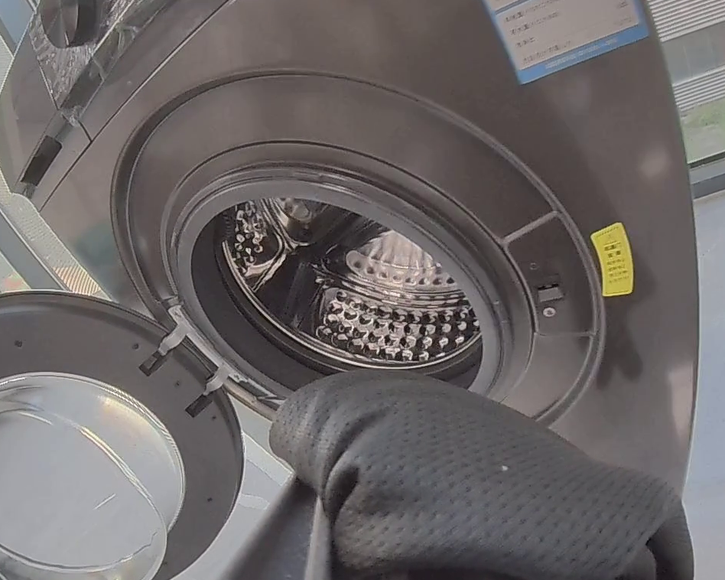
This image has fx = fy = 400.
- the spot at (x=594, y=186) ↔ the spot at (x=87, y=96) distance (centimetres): 36
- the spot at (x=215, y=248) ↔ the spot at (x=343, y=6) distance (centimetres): 31
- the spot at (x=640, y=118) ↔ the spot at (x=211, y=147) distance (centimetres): 27
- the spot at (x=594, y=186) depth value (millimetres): 194
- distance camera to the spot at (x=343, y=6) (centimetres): 17
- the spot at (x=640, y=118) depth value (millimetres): 162
